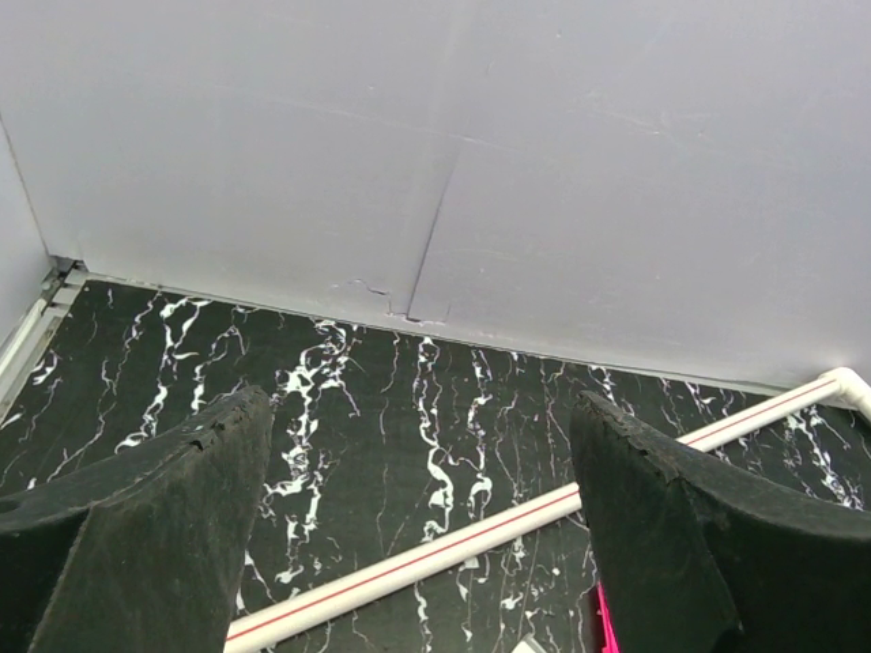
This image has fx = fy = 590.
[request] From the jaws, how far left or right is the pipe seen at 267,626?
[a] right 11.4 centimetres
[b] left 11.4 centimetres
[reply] [b]
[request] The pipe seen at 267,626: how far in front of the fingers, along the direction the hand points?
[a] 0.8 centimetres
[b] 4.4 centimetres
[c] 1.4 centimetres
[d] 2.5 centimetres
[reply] [d]
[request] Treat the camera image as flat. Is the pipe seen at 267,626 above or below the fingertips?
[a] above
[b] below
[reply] [b]
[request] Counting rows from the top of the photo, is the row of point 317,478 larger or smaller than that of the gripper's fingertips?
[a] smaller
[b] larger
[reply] [b]
